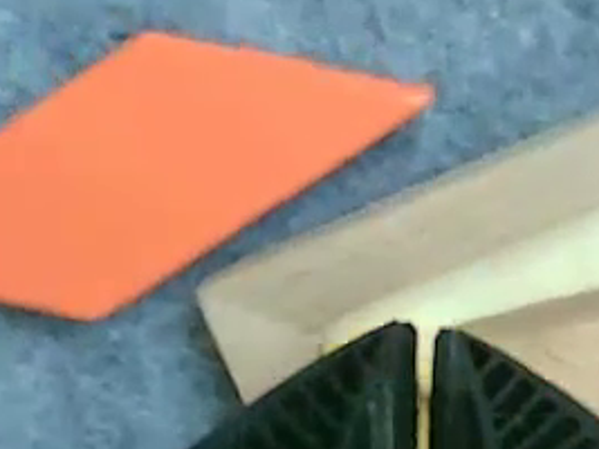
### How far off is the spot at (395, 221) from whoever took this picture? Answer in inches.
4.8in

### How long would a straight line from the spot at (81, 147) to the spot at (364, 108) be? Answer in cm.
3.3cm

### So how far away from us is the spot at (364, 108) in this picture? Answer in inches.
4.7in

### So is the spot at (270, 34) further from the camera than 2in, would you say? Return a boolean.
True

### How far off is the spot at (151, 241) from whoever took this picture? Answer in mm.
125mm

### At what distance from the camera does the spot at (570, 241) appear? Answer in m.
0.124m

